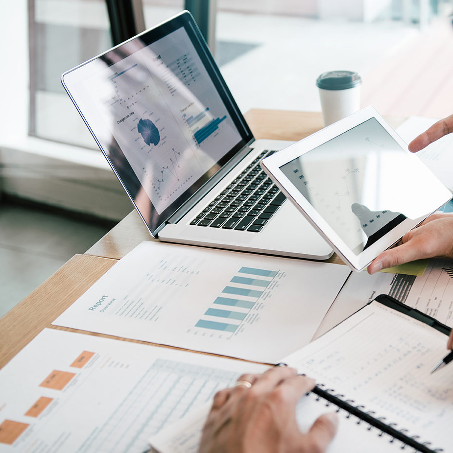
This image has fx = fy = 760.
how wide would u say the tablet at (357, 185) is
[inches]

7.0

